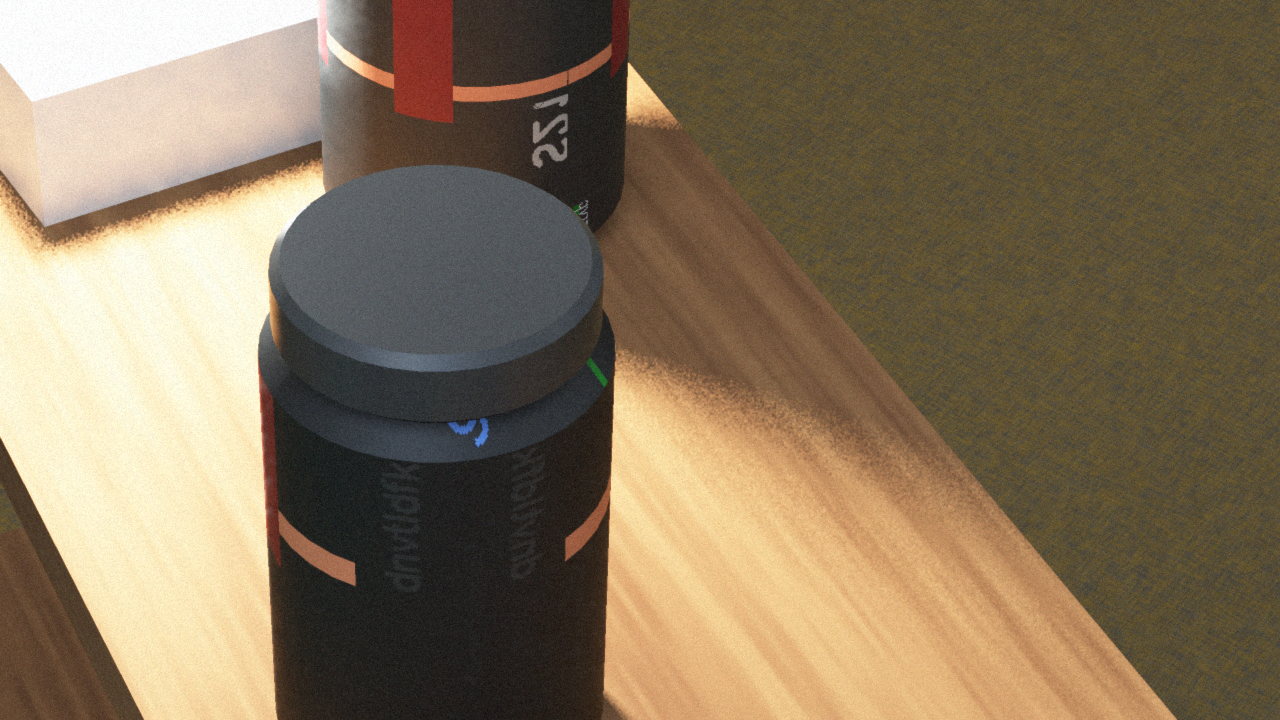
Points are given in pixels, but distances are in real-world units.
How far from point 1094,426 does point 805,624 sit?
1932 millimetres

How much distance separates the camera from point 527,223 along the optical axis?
592mm

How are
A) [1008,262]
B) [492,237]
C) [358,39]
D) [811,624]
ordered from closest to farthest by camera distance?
[492,237], [811,624], [358,39], [1008,262]

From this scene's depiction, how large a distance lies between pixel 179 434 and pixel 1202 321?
2.049 meters

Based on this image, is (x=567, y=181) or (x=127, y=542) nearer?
(x=127, y=542)

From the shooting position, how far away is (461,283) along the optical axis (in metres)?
0.578

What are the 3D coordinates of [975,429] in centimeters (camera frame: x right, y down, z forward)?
(25.9, 5.4, 257.9)

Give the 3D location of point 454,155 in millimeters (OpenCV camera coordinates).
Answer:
(-41, -45, 740)

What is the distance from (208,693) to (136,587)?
3.5cm

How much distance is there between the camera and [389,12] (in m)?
0.721

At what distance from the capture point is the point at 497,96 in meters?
0.731

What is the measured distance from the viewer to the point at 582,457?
0.589 metres

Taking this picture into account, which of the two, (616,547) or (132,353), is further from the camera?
(132,353)

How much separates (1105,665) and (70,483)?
0.721 ft

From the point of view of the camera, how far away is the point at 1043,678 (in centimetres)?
67.1

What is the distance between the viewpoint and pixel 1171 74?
2968 mm

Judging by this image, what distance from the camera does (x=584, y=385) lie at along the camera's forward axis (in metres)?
0.585
